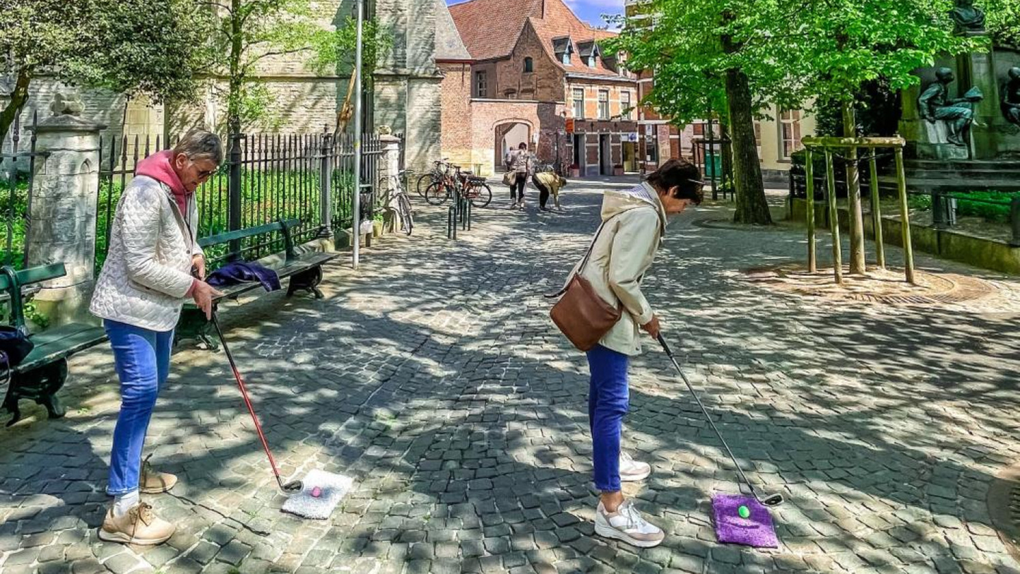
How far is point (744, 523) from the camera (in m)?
3.236
